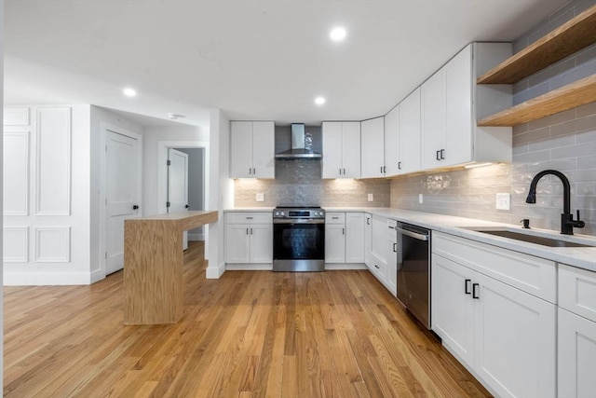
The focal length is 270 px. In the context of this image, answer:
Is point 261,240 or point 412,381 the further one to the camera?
point 261,240

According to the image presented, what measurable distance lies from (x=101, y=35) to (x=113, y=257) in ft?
10.2

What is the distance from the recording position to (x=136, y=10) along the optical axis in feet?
5.67

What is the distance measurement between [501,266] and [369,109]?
9.06 ft

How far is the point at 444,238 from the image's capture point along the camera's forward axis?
195cm

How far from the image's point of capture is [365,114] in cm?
391

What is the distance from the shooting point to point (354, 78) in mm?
2701

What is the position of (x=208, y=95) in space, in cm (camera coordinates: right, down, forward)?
(-104, -120, 318)

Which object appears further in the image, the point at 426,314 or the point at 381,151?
the point at 381,151

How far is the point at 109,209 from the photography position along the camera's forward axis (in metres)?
3.85

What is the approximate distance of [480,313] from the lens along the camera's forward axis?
5.15ft

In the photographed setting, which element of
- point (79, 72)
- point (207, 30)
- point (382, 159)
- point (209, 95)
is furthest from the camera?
point (382, 159)

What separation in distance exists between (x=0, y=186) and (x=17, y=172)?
3.27 meters

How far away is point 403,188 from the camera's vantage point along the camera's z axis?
13.2 ft

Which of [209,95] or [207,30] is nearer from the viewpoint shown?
[207,30]

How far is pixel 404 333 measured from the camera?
7.30ft

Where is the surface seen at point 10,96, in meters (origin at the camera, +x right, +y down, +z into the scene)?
(-3.39, -1.21, 3.23)

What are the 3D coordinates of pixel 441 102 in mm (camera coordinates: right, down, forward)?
(1263, -842, 2398)

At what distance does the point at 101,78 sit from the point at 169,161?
6.97 feet

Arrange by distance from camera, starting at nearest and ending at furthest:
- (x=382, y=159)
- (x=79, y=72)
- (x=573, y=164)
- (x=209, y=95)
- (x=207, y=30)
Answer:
(x=573, y=164), (x=207, y=30), (x=79, y=72), (x=209, y=95), (x=382, y=159)

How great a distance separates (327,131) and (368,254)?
1.95m

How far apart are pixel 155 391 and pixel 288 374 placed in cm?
78

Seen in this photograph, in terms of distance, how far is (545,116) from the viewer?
176 centimetres
